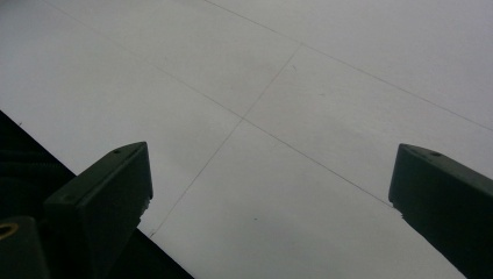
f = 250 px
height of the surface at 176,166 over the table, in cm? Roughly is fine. 0
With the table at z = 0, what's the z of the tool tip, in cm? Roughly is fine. 7
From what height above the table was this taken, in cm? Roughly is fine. 18
